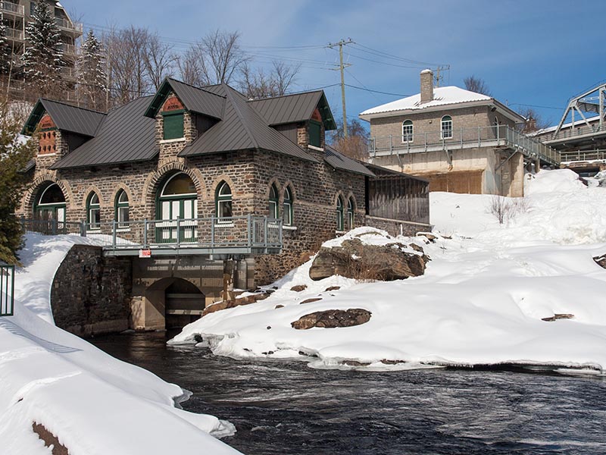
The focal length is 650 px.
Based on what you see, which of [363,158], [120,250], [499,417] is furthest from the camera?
[363,158]

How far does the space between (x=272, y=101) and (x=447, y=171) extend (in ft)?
61.0

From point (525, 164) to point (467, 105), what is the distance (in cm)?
728

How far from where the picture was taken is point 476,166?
42.2 m

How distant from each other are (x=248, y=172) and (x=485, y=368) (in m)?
12.1

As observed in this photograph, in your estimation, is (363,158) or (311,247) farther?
(363,158)

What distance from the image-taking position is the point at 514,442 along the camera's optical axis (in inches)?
368

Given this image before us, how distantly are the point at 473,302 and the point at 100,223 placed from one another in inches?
558

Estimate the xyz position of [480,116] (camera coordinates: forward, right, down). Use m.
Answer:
(43.42, 11.96, -7.47)

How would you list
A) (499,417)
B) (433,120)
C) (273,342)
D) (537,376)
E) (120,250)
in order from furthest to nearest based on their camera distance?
1. (433,120)
2. (120,250)
3. (273,342)
4. (537,376)
5. (499,417)

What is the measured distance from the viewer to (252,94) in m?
54.8

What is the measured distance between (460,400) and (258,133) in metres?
15.6

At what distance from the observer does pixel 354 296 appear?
67.4 feet

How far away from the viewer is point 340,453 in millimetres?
8921

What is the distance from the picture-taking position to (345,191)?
29716 millimetres

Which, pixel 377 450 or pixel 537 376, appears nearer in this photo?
pixel 377 450

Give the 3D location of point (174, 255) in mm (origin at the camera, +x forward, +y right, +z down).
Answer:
(24287, -4832, 1069)

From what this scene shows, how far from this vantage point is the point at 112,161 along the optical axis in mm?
26447

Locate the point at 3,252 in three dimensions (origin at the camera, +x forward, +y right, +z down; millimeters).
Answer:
(20042, -9302, 764)

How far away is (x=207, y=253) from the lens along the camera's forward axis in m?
21.5

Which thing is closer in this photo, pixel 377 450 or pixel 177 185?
pixel 377 450

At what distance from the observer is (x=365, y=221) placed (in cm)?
3115

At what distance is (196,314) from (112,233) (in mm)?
4749
